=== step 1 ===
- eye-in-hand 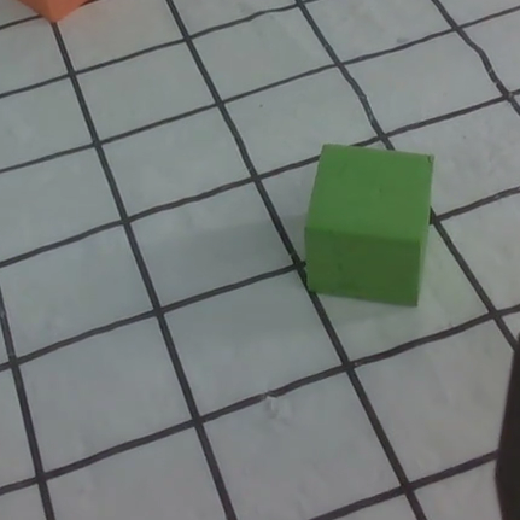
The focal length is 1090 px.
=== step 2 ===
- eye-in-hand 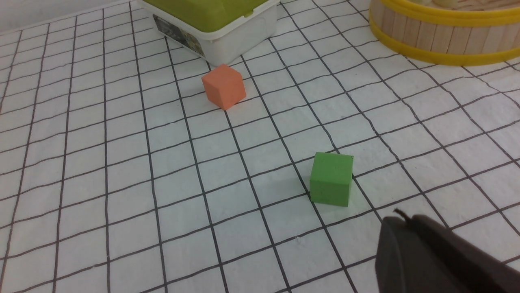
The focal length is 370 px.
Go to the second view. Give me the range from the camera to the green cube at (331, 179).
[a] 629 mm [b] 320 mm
b
